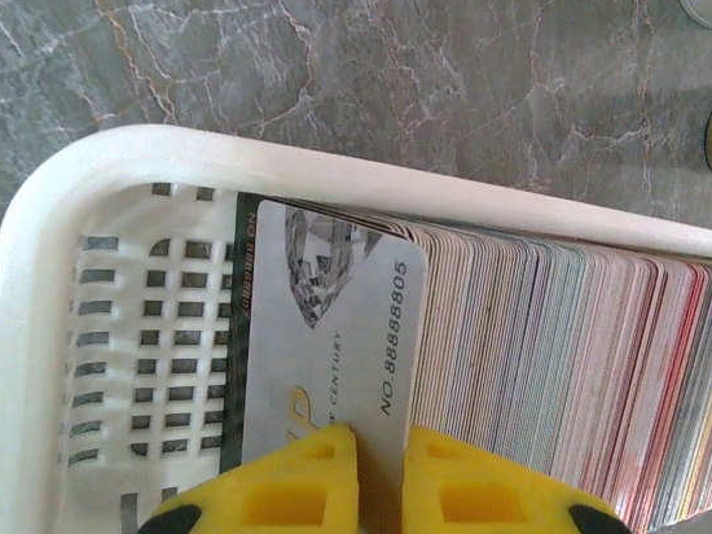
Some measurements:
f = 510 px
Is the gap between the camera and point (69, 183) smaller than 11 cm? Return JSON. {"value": true}
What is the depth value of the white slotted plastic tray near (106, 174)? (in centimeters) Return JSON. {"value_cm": 7.5}
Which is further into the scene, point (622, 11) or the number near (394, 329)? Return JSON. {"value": "point (622, 11)"}
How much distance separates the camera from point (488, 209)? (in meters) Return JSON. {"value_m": 0.108}
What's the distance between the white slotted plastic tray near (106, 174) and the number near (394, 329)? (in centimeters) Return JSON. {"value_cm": 4.8}
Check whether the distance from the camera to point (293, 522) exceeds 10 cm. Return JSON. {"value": false}
